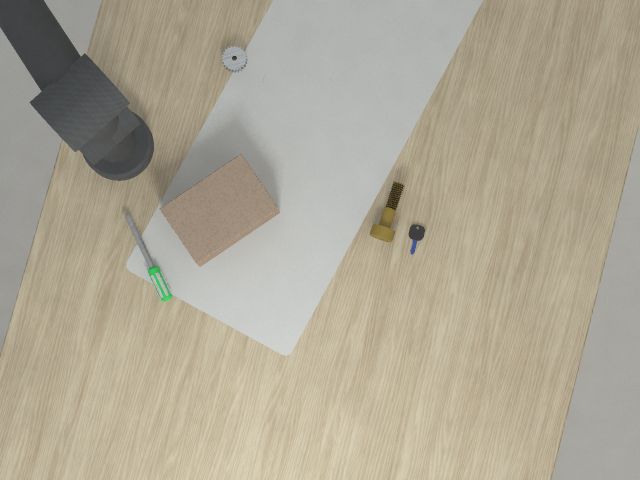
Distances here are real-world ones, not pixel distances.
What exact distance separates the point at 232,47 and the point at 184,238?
26.0cm

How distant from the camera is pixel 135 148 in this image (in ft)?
5.589

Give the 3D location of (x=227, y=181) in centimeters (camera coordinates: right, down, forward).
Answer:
(-11.5, -7.3, 168.1)

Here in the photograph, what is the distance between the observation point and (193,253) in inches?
65.86

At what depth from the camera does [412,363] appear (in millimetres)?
1715

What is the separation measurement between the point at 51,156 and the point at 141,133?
0.872 metres

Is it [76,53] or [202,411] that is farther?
[202,411]

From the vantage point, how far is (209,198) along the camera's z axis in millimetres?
1679

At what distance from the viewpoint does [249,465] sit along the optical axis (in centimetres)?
170.2

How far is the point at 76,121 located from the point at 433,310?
23.17 inches

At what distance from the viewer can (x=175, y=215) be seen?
167.7 cm

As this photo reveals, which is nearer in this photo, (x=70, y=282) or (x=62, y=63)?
(x=62, y=63)

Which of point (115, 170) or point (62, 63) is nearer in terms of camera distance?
point (62, 63)

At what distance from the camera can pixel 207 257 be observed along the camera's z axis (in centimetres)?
168.0

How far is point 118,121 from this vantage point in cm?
153.5

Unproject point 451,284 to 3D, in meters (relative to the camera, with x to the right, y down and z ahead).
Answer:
(0.168, 0.057, 1.724)

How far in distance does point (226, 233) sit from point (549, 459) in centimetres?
49.8
